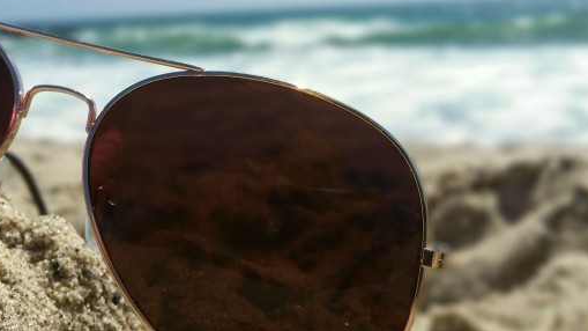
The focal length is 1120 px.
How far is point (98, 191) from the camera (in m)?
0.200
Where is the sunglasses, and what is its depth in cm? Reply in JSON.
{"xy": [154, 174], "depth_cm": 19.6}
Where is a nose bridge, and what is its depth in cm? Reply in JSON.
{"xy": [62, 92], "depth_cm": 20.9}
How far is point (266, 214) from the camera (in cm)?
18.9
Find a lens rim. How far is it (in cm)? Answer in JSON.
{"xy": [284, 86], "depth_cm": 18.9}
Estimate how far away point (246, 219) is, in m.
0.189
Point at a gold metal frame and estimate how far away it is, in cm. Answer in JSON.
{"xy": [92, 124], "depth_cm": 20.1}
